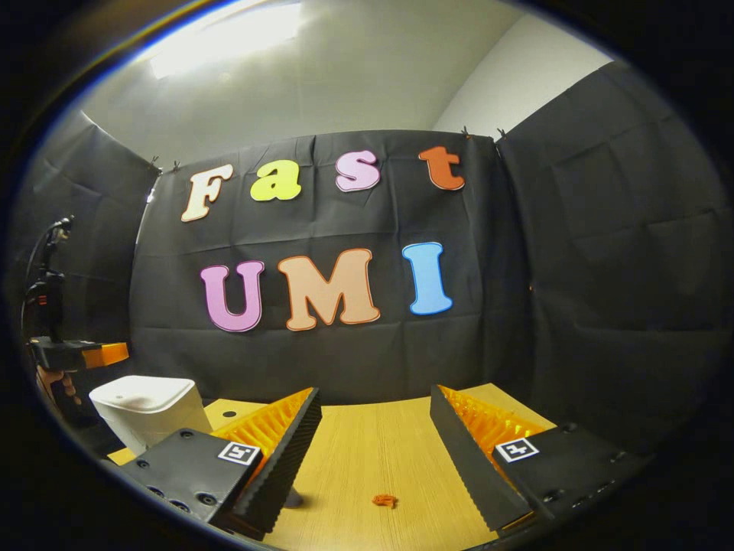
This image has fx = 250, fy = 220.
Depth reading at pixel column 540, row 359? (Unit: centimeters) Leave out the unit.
95.6
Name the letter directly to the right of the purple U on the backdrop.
The letter M
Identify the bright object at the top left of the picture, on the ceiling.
A ceiling light
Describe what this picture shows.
A fisheye view shows a two-fingered gripper over a wooden table with a small orange scrap and a white bin, in front of a black cloth backdrop with colourful letters reading "Fast UMI".
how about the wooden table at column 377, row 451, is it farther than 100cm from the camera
no
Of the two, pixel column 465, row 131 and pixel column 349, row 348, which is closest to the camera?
pixel column 349, row 348
